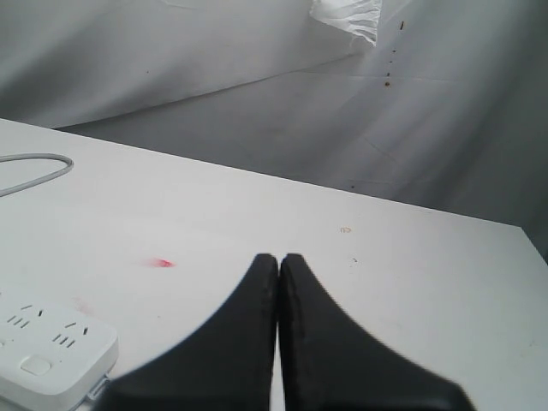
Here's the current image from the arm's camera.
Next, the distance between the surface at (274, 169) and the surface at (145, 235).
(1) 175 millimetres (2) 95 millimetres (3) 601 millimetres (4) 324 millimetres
(3)

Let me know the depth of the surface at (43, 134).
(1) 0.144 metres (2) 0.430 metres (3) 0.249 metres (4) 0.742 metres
(4)

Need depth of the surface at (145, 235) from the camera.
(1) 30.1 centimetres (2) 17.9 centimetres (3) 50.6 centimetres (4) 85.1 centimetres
(3)

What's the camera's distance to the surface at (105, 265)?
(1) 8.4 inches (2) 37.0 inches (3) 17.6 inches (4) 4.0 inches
(3)

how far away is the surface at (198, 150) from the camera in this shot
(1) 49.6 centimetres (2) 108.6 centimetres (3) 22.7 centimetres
(2)

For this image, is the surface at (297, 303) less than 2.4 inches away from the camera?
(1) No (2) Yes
(1)

